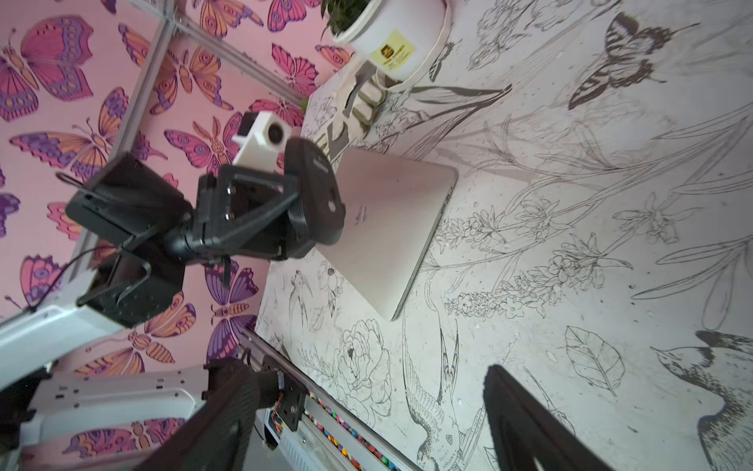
**Question:** Say whether the laptop at pixel [395, 192] is less than 19 cm from the pincer tips.
(A) No (B) Yes
**Answer:** (A) No

